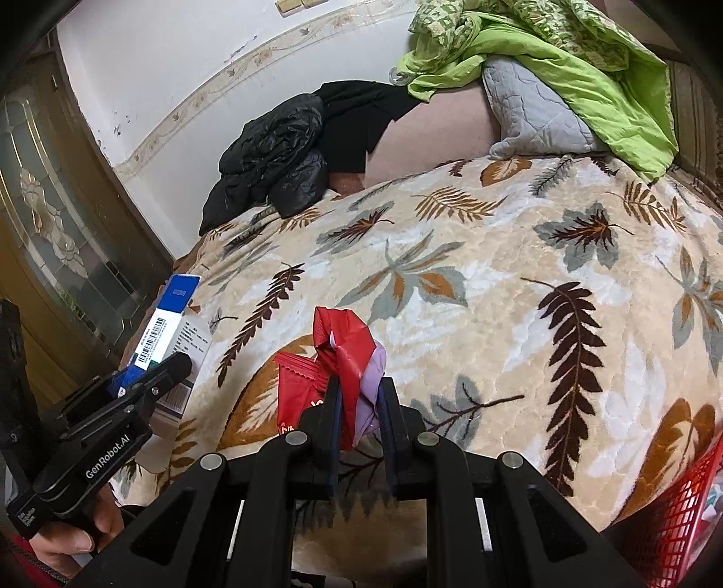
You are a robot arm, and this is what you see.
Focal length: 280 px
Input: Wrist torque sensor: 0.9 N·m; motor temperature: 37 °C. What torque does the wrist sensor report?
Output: The wrist sensor reports a torque of 0.9 N·m.
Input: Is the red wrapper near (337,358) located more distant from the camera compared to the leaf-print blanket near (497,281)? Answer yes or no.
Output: No
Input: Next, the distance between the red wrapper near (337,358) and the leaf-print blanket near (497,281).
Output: 221 mm
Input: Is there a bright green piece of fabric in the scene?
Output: Yes, a bright green piece of fabric is present.
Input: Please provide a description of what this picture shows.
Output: The picture shows black grippers in front of a surface covered with a leaf-patterned blanket, with one gripper at a crumpled red item, another near a blue and white box, and clothing and bedding piled at the back.
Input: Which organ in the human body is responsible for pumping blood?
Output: The heart is responsible for pumping blood through the human body.
